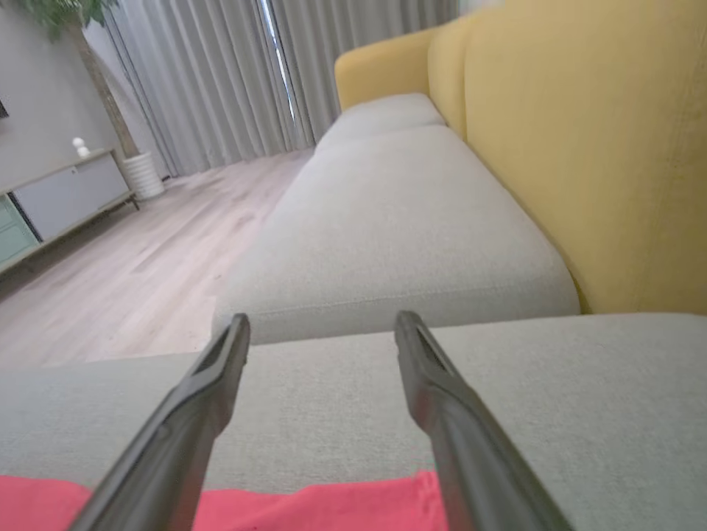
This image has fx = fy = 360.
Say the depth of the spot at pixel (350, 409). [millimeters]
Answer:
roughly 296 millimeters
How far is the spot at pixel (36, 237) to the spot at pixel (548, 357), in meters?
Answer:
roughly 2.584 meters
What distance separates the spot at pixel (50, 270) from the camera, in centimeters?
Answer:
roughly 199.4 centimeters
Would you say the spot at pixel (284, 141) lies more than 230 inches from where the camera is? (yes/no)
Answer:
no
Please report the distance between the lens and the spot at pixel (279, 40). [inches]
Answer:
roughly 124.8 inches
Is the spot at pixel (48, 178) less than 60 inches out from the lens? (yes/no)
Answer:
no
